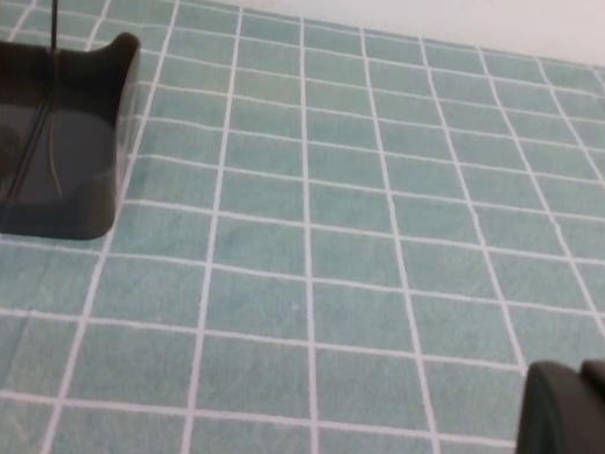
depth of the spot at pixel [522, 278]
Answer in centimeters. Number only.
35
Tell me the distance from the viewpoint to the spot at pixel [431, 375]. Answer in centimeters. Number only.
29
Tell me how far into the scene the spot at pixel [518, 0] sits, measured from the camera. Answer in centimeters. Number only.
53
